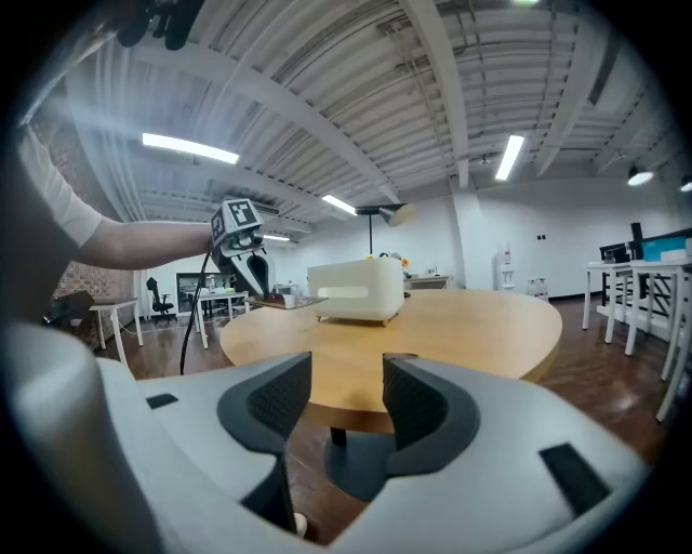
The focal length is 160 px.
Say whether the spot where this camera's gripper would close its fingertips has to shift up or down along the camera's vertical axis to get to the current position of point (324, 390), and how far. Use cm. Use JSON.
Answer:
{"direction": "down", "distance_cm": 4.7}

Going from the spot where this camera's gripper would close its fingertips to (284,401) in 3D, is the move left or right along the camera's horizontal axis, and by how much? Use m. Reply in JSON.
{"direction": "left", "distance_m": 0.026}

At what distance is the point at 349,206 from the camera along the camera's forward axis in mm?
3477

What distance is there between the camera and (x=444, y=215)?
335.6cm

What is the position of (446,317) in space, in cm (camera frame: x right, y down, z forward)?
(20.7, 9.0, 30.9)

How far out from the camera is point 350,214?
15.005ft

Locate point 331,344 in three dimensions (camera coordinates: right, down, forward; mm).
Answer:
(-24, 104, 233)

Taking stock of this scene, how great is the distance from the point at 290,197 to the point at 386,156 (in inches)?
82.62

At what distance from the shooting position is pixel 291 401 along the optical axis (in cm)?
7.5

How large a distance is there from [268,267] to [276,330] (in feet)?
0.427

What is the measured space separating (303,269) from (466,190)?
16.673 ft

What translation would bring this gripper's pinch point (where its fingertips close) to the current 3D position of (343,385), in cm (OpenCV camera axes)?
(0.3, 4.6, 2.4)

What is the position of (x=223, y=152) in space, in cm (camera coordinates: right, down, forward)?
(-137.4, -136.1, 128.5)

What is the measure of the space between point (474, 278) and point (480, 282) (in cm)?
17.4

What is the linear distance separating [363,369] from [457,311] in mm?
317

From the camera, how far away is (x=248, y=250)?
296mm

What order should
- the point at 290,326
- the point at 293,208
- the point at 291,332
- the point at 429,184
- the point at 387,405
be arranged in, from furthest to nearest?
the point at 293,208, the point at 429,184, the point at 290,326, the point at 291,332, the point at 387,405

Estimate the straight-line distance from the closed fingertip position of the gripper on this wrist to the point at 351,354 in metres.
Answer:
0.100

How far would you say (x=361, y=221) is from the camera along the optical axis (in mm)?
4425

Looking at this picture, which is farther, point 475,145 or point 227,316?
point 227,316

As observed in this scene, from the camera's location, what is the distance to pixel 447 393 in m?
0.049

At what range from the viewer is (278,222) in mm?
4573

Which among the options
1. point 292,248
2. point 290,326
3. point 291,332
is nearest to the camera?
point 291,332

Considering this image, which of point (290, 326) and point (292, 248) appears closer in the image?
point (290, 326)

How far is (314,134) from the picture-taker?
1.680m

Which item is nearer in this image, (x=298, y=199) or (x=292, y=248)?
(x=298, y=199)

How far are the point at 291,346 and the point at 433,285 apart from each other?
132.12 inches
